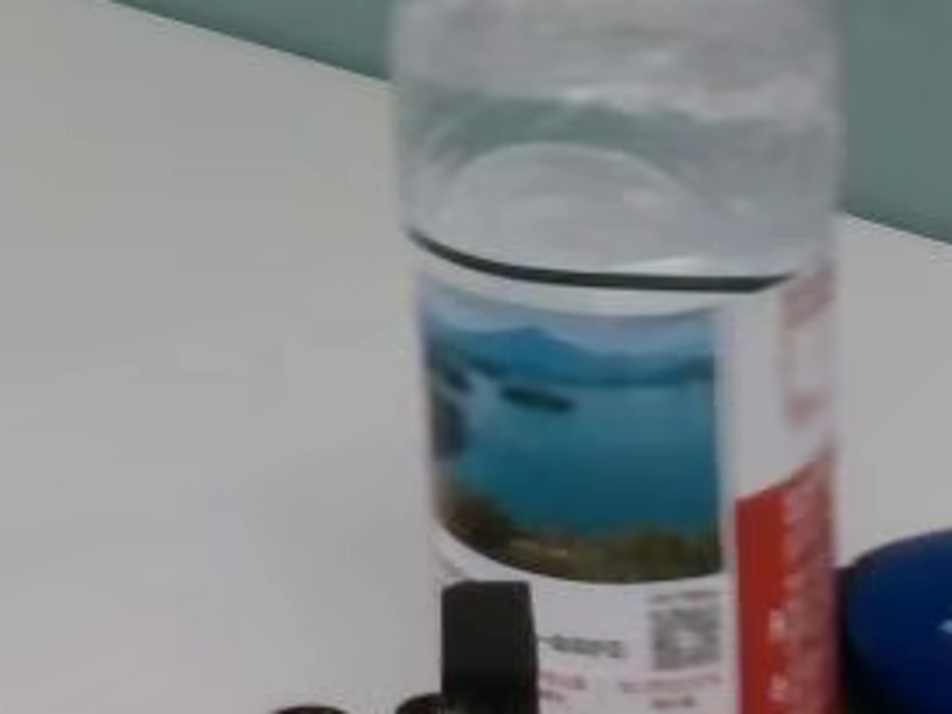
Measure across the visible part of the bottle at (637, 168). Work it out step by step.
Actual size: about 6.2 cm
Edges: (397, 170), (842, 168)
Size in the image = sqrt((842 - 397)^2 + (170 - 168)^2) = 445 px
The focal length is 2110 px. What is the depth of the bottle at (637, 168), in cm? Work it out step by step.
Depth = focal length * actual size / size in the image = 2110 * 6.2 / 445 = 29.4 cm
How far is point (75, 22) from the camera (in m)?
0.98
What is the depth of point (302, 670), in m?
0.45
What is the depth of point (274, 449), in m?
0.55
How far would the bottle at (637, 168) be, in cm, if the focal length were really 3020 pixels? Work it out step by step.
Depth = focal length * actual size / size in the image = 3020 * 6.2 / 445 = 42.1 cm
